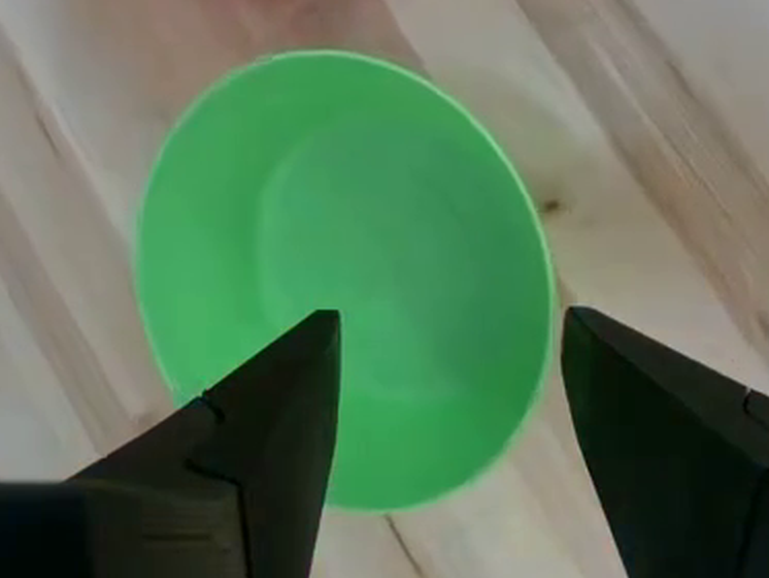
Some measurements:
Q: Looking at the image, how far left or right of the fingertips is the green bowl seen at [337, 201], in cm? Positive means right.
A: -3.2
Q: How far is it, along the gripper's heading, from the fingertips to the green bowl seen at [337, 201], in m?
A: 0.106
